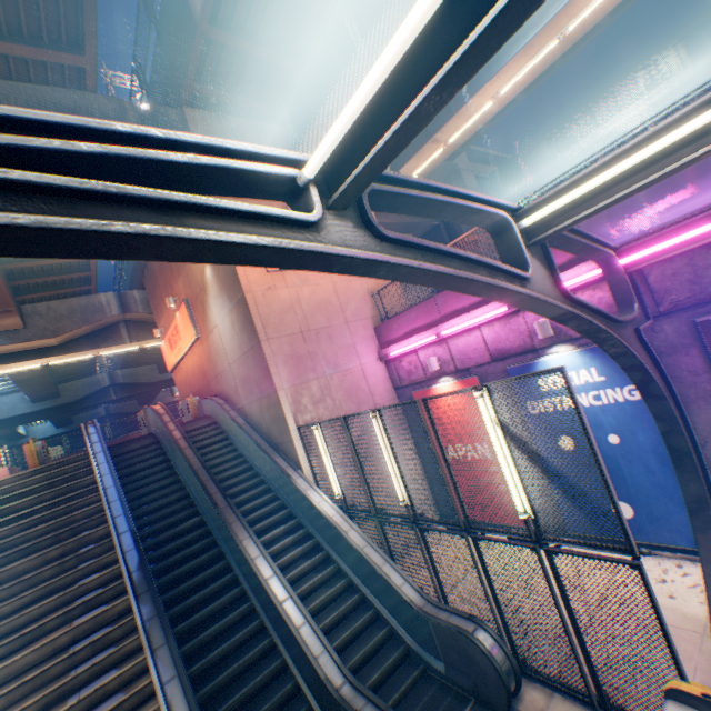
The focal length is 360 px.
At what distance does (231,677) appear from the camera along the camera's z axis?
636cm

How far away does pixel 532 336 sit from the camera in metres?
8.52

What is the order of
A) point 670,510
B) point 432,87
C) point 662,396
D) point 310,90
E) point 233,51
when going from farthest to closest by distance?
point 310,90, point 233,51, point 670,510, point 662,396, point 432,87

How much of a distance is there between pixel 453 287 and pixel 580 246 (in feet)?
10.8

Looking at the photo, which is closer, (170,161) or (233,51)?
(170,161)

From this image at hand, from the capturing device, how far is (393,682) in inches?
253

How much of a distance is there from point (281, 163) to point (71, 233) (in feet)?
4.51

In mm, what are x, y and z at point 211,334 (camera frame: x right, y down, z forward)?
(-5425, -775, 13406)

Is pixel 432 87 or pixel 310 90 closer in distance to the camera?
pixel 432 87

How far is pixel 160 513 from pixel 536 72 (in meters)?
18.9

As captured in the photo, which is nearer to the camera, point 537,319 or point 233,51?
point 537,319

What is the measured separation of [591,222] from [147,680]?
1155 cm

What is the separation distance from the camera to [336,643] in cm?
687

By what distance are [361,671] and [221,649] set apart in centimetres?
265

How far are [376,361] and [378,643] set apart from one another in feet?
25.5

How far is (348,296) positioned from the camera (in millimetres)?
12547

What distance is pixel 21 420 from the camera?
34.7 metres

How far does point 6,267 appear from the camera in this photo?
1530 centimetres

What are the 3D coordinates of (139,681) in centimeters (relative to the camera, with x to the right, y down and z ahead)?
(-358, 540, 589)

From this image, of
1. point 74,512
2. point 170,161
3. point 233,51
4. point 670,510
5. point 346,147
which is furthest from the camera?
point 233,51

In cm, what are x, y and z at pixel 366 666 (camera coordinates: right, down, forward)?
(20, 585, 670)

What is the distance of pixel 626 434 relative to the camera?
7402mm

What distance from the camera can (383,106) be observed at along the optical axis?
82.9 inches
